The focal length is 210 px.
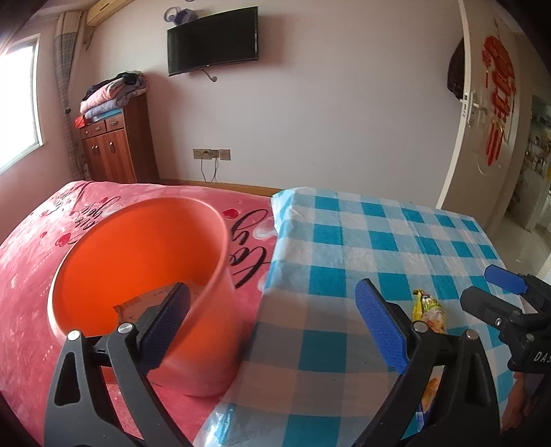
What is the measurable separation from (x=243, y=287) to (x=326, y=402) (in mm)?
286

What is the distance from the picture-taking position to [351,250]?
35.4cm

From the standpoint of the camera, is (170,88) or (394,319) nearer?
(394,319)

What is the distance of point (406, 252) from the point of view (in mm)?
345

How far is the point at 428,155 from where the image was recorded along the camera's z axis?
116.5 cm

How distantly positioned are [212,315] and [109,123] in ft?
6.647

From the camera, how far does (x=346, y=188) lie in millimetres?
1516

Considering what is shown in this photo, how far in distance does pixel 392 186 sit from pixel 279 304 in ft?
4.886

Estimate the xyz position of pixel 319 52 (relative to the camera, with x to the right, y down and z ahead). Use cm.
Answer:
(30.0, -109.2, 98.1)

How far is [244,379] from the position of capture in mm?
188

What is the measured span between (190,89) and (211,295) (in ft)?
5.621

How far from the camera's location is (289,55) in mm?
1043

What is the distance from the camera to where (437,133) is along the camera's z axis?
3.431 ft

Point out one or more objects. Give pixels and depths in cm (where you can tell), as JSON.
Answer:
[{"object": "orange bucket", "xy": [144, 275], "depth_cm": 26.2}, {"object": "door", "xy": [482, 120]}, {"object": "brown wrapper", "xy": [144, 304]}, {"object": "pink bedspread", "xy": [34, 275]}, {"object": "TV", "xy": [214, 39]}, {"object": "wooden cabinet", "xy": [114, 144], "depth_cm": 139.7}]

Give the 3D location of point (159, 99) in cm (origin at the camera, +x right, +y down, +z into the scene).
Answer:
(-96.3, -107.5, 138.9)

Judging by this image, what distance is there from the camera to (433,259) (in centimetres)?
32.5

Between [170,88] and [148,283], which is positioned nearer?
[148,283]

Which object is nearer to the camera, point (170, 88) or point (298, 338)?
point (298, 338)
